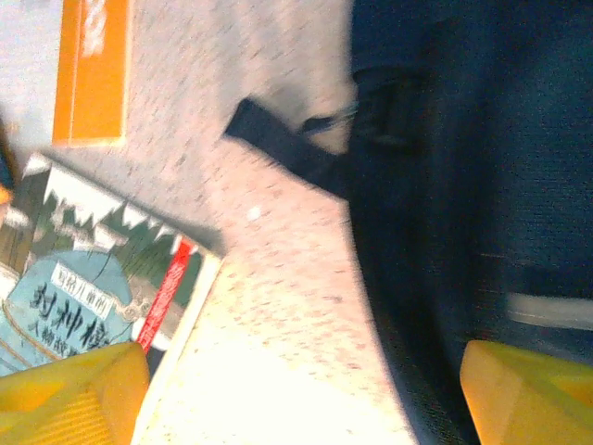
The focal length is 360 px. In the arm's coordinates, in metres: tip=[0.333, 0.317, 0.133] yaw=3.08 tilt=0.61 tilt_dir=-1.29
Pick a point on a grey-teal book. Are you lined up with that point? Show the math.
Grey-teal book: pixel (94, 269)
Going straight down, the gripper lands at: (350, 309)
Error right in the picture: about -0.175 m
Error up in the picture: about 0.024 m
Picture right, in the arm's axes = (cos(yaw), sin(yaw)) = (cos(3.08), sin(3.08)) = (-0.998, 0.062)
Picture up, in the arm's axes = (-sin(yaw), cos(yaw)) = (-0.062, -0.998)
Move = error right * picture right + error up * picture up = -0.175 * (-0.998, 0.062) + 0.024 * (-0.062, -0.998) = (0.173, -0.035) m
New position = tip + move = (0.333, 0.317) + (0.173, -0.035) = (0.506, 0.282) m
Length of the move = sqrt(0.173^2 + (-0.035)^2) = 0.177 m
Lined up (within 0.02 m)? 0.177 >= 0.02, so no
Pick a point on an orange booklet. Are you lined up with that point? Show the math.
Orange booklet: pixel (94, 69)
Going straight down, the gripper lands at: (350, 309)
Error right in the picture: about -0.182 m
Error up in the picture: about 0.169 m
Picture right, in the arm's axes = (cos(yaw), sin(yaw)) = (cos(3.08), sin(3.08)) = (-0.998, 0.062)
Picture up, in the arm's axes = (-sin(yaw), cos(yaw)) = (-0.062, -0.998)
Move = error right * picture right + error up * picture up = -0.182 * (-0.998, 0.062) + 0.169 * (-0.062, -0.998) = (0.171, -0.180) m
New position = tip + move = (0.333, 0.317) + (0.171, -0.180) = (0.504, 0.137) m
Length of the move = sqrt(0.171^2 + (-0.180)^2) = 0.248 m
Lined up (within 0.02 m)? 0.248 >= 0.02, so no
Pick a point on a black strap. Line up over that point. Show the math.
Black strap: pixel (288, 149)
Going straight down, the gripper lands at: (350, 309)
Error right in the picture: about -0.031 m
Error up in the picture: about 0.091 m
Picture right, in the arm's axes = (cos(yaw), sin(yaw)) = (cos(3.08), sin(3.08)) = (-0.998, 0.062)
Picture up, in the arm's axes = (-sin(yaw), cos(yaw)) = (-0.062, -0.998)
Move = error right * picture right + error up * picture up = -0.031 * (-0.998, 0.062) + 0.091 * (-0.062, -0.998) = (0.025, -0.093) m
New position = tip + move = (0.333, 0.317) + (0.025, -0.093) = (0.358, 0.224) m
Length of the move = sqrt(0.025^2 + (-0.093)^2) = 0.096 m
Lined up before moving (within 0.02 m)? 0.096 >= 0.02, so no
